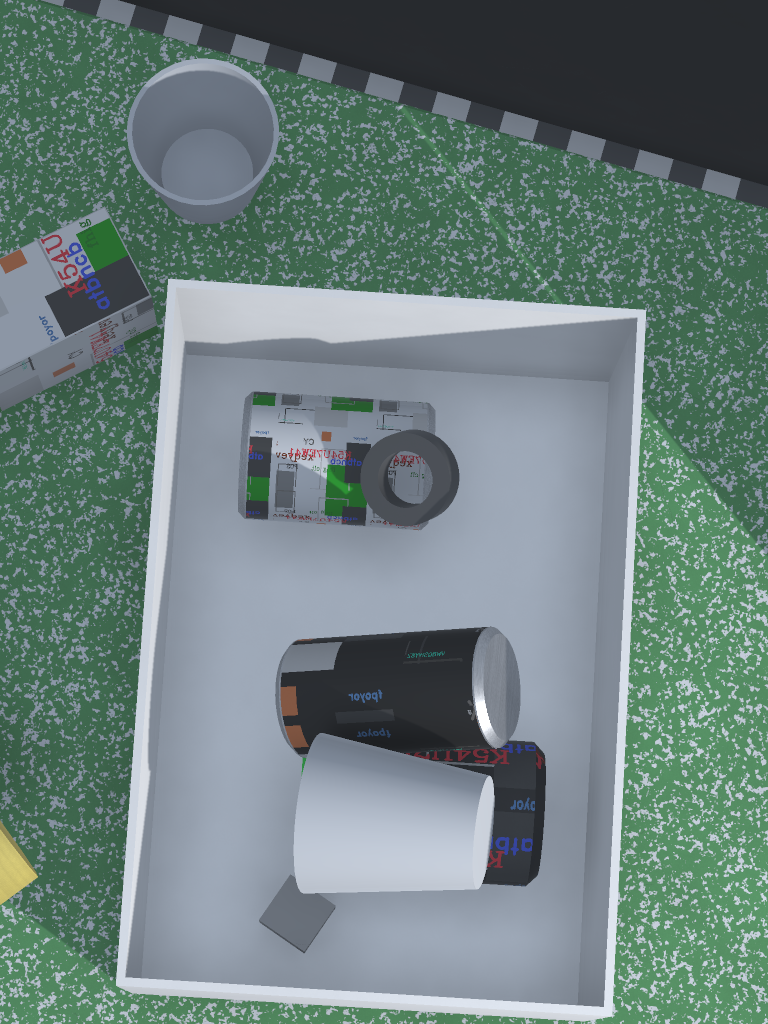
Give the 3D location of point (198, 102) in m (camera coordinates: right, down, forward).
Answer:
(-0.109, -0.241, 1.913)

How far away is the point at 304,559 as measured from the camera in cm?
190.6

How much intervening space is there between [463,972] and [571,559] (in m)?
0.249

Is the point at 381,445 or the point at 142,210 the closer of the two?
the point at 381,445

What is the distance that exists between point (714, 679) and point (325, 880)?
303 millimetres

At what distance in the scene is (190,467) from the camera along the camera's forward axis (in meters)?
1.914

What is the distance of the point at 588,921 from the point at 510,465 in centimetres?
27.6

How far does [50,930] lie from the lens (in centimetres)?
186.9

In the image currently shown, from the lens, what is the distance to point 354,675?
1.761 m

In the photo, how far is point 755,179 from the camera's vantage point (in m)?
2.719

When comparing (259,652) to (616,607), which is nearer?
(616,607)

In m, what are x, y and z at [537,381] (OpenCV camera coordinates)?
(0.091, -0.077, 1.928)

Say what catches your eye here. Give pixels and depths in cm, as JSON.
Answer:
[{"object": "cube", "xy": [297, 915], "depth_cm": 184.0}]

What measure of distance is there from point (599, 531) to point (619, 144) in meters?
0.881

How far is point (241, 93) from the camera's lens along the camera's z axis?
1887 millimetres

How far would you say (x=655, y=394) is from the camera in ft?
6.336

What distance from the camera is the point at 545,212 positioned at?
6.393ft
